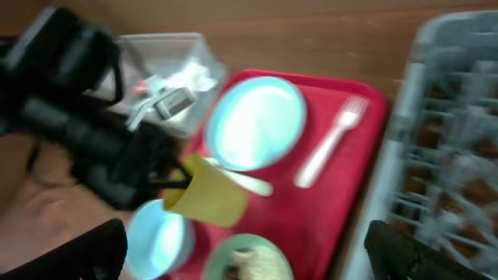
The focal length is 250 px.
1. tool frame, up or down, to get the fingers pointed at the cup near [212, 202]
Down
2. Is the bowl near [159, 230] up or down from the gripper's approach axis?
Down
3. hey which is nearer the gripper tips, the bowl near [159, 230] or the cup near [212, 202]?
The cup
